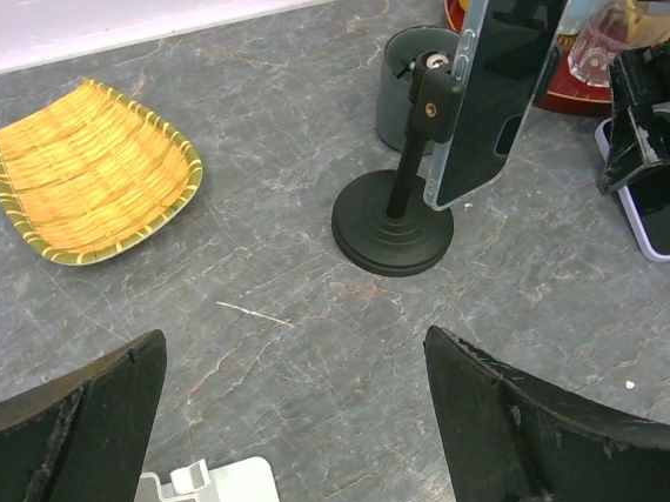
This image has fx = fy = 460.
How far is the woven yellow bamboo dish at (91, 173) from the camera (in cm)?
40.6
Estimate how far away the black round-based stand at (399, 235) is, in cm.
43.6
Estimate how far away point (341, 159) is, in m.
0.470
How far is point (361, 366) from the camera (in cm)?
37.1
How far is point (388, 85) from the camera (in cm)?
42.2
